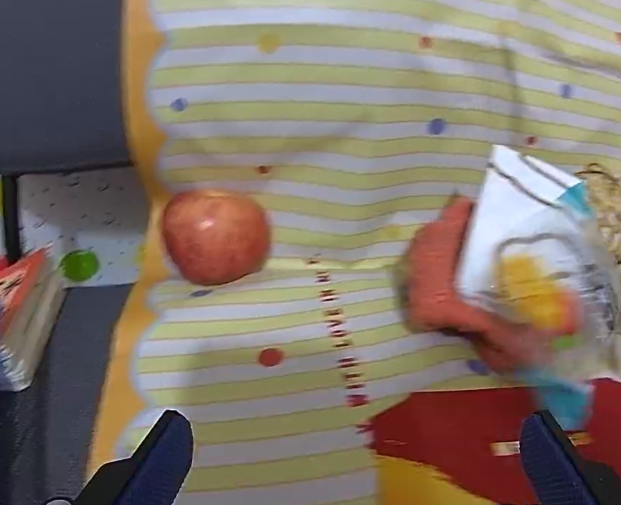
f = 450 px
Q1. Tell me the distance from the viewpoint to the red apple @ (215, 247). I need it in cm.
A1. Approximately 29.9 cm

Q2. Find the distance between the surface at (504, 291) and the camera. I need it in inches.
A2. Approximately 8.5 in

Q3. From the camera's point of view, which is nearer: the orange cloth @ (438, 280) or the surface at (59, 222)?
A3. The orange cloth @ (438, 280)

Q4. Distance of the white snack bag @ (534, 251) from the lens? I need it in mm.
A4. Approximately 232 mm

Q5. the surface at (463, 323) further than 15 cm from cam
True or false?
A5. True

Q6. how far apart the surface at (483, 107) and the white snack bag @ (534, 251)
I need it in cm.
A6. Approximately 15.2 cm

